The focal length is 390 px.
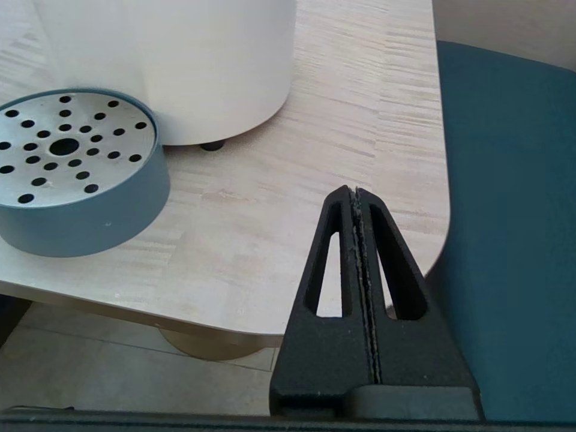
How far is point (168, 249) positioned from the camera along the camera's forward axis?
27.1cm

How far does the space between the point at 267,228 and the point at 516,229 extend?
1.957 ft

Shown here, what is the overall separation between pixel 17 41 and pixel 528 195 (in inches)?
33.32

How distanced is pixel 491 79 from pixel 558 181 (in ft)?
1.261

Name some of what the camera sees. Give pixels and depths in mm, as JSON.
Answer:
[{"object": "perforated drip tray", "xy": [57, 168], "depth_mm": 250}]

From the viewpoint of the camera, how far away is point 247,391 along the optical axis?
921mm

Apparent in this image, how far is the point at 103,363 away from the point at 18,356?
0.204 meters

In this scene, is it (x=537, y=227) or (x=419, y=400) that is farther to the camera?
(x=537, y=227)

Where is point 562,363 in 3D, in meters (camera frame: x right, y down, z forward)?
(0.404, 0.218, 0.533)

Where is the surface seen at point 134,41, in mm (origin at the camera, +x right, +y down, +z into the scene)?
(-97, -110, 249)

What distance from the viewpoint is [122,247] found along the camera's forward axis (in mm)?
270

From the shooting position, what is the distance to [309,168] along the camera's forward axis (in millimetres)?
331

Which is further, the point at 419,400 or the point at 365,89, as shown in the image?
the point at 365,89

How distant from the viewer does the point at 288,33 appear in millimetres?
316

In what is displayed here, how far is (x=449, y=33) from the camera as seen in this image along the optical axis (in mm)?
1177

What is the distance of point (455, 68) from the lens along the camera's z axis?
1.041 m

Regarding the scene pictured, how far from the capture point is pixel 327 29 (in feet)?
1.645

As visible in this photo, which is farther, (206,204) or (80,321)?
(80,321)
